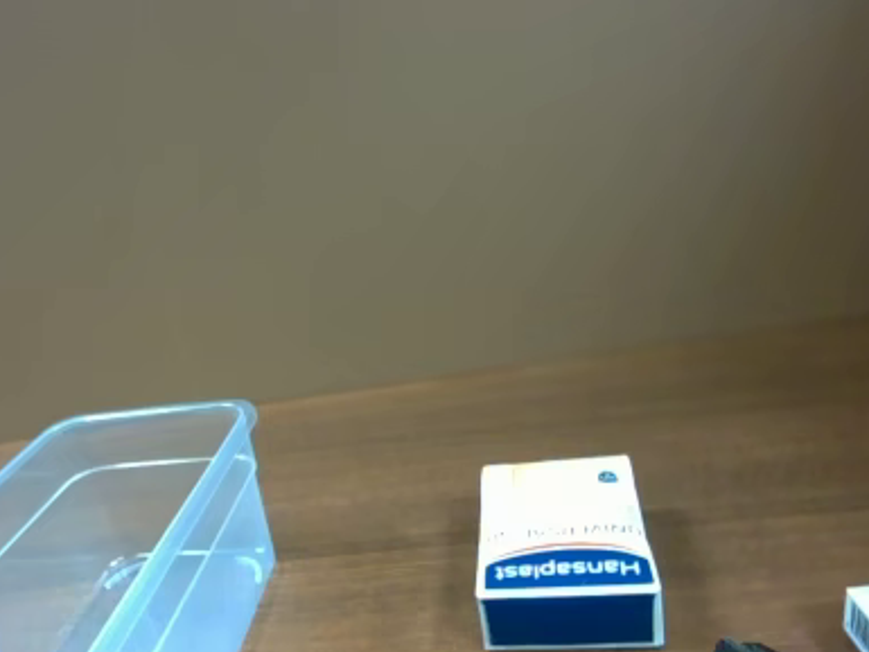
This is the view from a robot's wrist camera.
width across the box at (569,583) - 7.8 cm
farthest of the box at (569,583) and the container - the container
